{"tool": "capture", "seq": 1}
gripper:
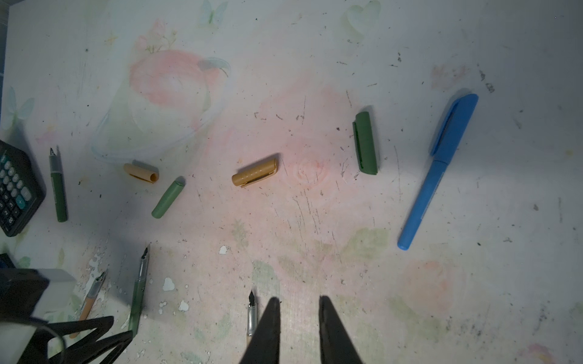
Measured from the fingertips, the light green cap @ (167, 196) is 24.9 cm away.
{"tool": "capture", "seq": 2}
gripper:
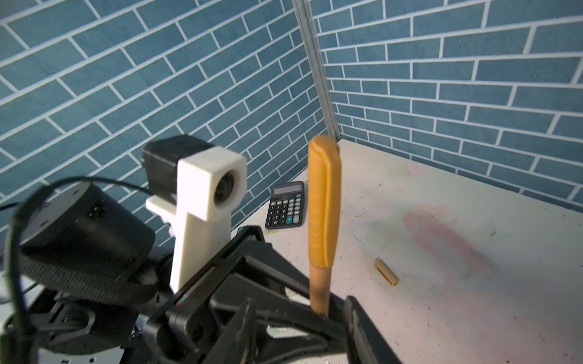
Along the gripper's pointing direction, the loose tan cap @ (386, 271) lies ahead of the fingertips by 24.0 cm.
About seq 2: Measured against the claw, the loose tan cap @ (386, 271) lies right.
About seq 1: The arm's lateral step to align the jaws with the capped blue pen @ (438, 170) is 12.7 cm to the right.
